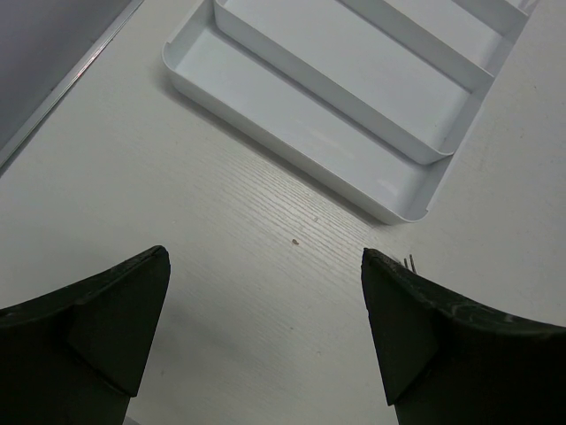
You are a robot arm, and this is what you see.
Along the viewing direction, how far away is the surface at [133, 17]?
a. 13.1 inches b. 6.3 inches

a

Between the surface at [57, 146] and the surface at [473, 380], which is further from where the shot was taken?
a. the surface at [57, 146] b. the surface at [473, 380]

a

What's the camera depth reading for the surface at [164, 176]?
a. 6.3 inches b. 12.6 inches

b

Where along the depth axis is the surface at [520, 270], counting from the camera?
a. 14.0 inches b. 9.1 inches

a

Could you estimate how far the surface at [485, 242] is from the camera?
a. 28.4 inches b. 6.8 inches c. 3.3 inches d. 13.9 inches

d

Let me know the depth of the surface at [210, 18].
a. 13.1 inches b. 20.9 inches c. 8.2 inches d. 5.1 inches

a

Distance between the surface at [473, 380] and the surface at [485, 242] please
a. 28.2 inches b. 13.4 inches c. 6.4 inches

b

